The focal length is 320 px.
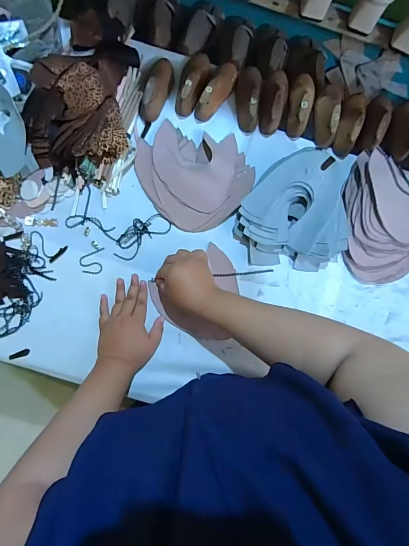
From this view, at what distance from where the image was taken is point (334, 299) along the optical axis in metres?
0.640

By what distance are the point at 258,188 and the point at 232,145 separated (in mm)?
122

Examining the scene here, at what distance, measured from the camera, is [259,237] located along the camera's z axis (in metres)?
0.605

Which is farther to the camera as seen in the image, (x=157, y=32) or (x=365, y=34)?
(x=157, y=32)

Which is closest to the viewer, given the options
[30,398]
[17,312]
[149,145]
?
[17,312]

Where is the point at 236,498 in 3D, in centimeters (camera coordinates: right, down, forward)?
(2.1, 15.4, 22.2)

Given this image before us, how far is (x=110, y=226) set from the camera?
1.993 ft

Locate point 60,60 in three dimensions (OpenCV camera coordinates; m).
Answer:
(-0.262, -0.385, 0.562)

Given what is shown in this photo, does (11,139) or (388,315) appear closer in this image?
(11,139)

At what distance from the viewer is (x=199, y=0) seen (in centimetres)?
81.7

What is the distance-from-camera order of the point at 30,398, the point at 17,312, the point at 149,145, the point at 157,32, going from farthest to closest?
the point at 30,398
the point at 157,32
the point at 149,145
the point at 17,312

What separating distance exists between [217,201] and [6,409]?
1.303 meters

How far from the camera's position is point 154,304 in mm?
598

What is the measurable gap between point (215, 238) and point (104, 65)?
385 millimetres

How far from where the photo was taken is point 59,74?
21.78 inches

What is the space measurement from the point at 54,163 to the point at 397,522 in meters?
0.650

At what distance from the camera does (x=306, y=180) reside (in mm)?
596

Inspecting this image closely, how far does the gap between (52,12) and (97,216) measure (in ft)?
1.199

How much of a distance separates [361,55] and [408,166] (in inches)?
15.33

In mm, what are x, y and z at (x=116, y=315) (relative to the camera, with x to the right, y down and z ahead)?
(-156, 75, 557)

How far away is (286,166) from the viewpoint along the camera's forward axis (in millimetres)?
590

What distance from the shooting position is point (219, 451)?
0.863 ft
